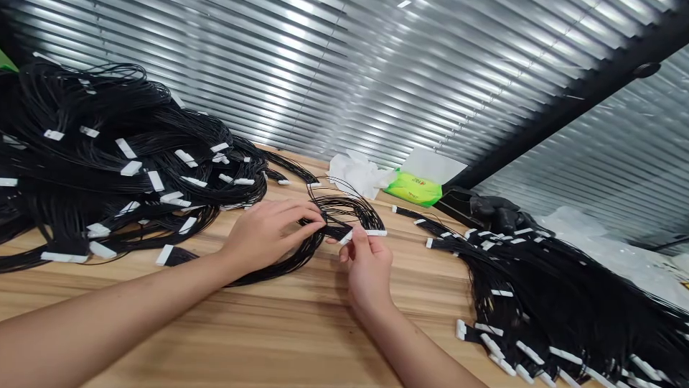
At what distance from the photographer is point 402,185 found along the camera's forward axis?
0.578 metres

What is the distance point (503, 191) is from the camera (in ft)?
2.733

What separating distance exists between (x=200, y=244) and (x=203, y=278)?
86 millimetres

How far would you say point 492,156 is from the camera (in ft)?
2.235

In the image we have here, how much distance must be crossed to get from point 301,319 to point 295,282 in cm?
5.3

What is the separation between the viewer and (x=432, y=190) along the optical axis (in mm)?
597

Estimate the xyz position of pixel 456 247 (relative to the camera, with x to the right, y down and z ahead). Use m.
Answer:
(0.217, 0.141, 0.474)

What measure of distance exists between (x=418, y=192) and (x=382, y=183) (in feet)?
0.315

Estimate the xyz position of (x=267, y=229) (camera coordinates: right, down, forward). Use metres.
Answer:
(-0.083, 0.050, 0.229)

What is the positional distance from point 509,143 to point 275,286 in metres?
0.717

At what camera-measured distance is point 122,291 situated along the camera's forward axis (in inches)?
6.25

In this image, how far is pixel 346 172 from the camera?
52.5 cm

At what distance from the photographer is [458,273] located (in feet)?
1.428

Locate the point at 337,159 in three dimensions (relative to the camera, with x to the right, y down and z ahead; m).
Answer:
(-0.020, -0.108, 0.550)

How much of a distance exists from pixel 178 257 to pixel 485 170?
2.489 ft

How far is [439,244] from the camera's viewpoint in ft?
1.554

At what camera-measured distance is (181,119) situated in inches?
11.40

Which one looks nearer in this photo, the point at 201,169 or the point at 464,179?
the point at 201,169

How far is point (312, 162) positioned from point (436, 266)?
391 millimetres
